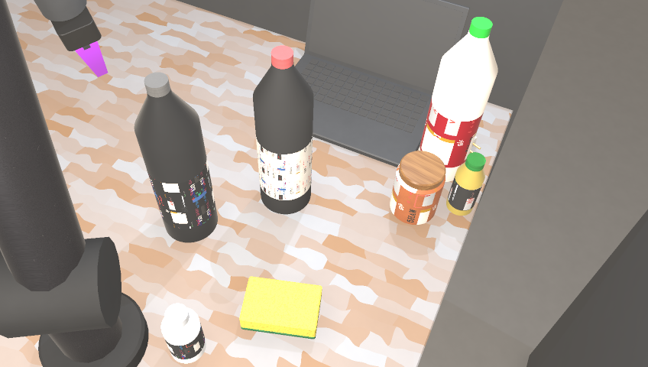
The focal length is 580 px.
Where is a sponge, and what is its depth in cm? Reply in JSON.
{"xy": [281, 307], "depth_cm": 84.2}
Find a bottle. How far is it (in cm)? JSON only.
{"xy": [467, 185], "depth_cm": 93.4}
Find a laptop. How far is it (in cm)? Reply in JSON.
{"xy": [377, 70], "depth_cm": 118.8}
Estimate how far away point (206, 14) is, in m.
1.328
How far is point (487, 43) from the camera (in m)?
0.844
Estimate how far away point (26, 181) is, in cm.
56.5
